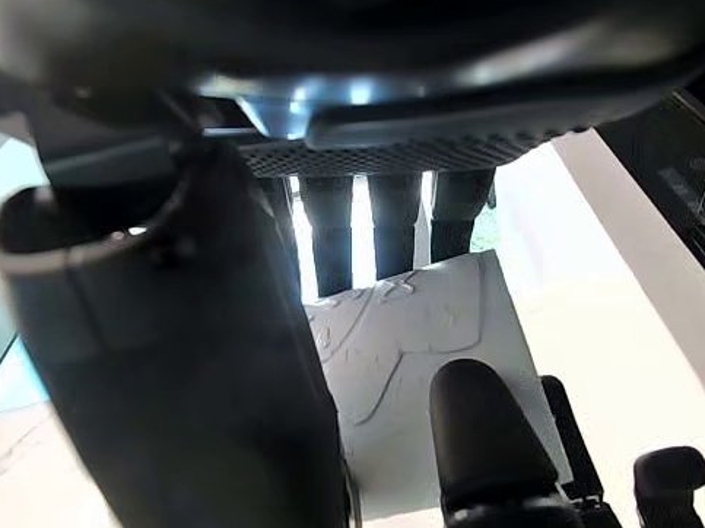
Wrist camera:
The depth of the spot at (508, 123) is 6.4 cm.
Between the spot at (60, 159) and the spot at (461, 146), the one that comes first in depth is the spot at (60, 159).
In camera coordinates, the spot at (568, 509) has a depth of 6.4 cm.
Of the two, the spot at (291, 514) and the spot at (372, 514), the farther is the spot at (372, 514).
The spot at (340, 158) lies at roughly 8.4 cm from the camera.
